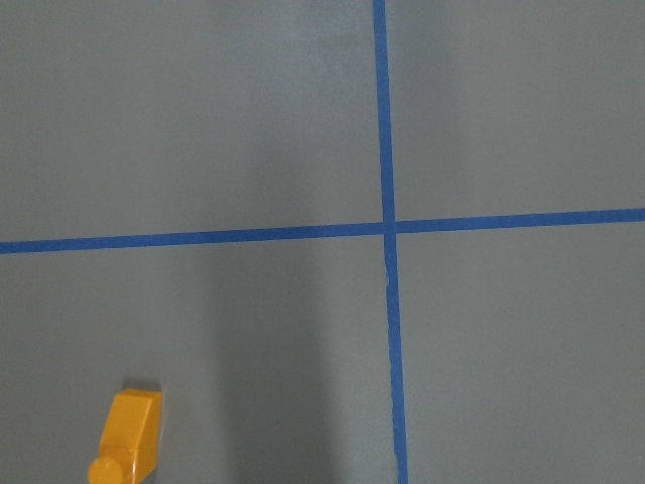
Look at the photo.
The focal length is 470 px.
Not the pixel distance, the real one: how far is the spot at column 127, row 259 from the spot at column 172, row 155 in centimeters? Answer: About 9.6 centimeters.
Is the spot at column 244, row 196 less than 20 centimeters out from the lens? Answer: No.
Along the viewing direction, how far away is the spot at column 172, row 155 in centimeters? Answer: About 39.5 centimeters.
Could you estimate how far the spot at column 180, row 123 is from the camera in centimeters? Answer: About 39.5 centimeters.
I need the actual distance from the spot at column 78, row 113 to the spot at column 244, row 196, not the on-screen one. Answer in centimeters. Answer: About 16.4 centimeters.
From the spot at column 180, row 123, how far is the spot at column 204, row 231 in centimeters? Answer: About 9.4 centimeters.
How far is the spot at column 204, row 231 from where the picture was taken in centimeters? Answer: About 39.1 centimeters.
